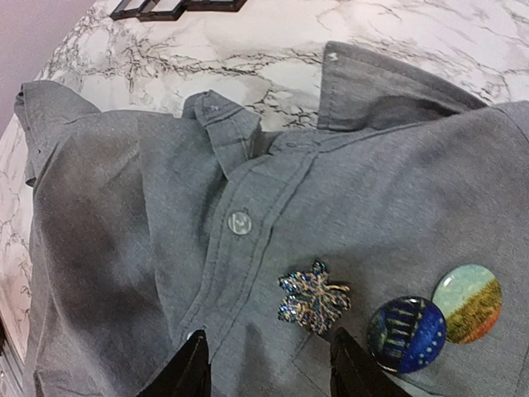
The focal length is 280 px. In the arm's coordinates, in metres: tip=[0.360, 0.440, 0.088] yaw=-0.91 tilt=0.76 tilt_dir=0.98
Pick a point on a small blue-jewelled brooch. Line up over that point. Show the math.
Small blue-jewelled brooch: at (315, 303)
Where the gripper would land: (297, 320)
Gap right in the image ≈ 0.010 m
Gap up in the image ≈ 0.009 m
Image right, in the arm's axes = (cos(yaw), sin(yaw)) = (cos(-0.91), sin(-0.91)) = (0.614, -0.790)
Image up, in the arm's axes = (-sin(yaw), cos(yaw)) = (0.790, 0.614)
Move = gap right × image right + gap up × image up = 0.010 × (0.614, -0.790) + 0.009 × (0.790, 0.614) = (0.013, -0.002) m
Goal = tip + move = (0.360, 0.440) + (0.013, -0.002) = (0.373, 0.438) m
Length of the move = √(0.013² + (-0.002)²) = 0.013 m
Lined up already (within 0.02 m)? 0.013 < 0.02, so yes
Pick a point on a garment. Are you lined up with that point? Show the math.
Garment: at (405, 189)
Where the gripper would land: (297, 320)
Gap right in the image ≈ 0.058 m
Gap up in the image ≈ 0.060 m
Image right, in the arm's axes = (cos(yaw), sin(yaw)) = (cos(-0.91), sin(-0.91)) = (0.614, -0.790)
Image up, in the arm's axes = (-sin(yaw), cos(yaw)) = (0.790, 0.614)
Move = gap right × image right + gap up × image up = 0.058 × (0.614, -0.790) + 0.060 × (0.790, 0.614) = (0.083, -0.009) m
Goal = tip + move = (0.360, 0.440) + (0.083, -0.009) = (0.443, 0.431) m
Length of the move = √(0.083² + (-0.009)²) = 0.083 m
Lined up (within 0.02 m)? 0.083 ≥ 0.02, so no
